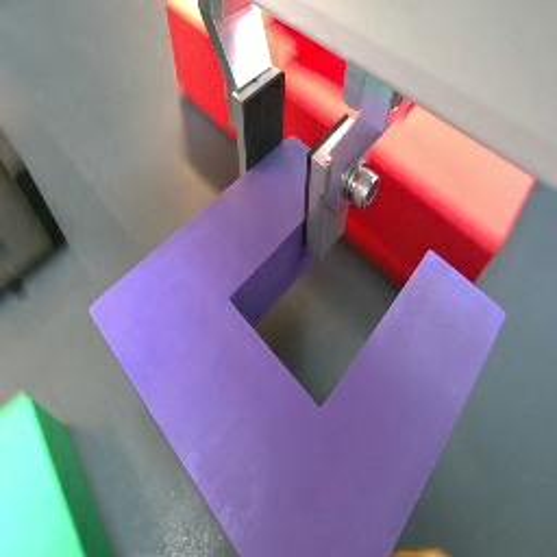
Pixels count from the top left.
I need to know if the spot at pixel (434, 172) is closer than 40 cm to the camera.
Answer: Yes.
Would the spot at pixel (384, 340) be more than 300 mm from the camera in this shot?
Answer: No.
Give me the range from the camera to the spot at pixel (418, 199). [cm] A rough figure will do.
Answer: 16 cm.
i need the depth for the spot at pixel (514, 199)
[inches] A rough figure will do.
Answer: 6 in.
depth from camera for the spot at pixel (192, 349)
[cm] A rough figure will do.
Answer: 12 cm.
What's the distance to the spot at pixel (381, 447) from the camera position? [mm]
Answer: 103 mm.
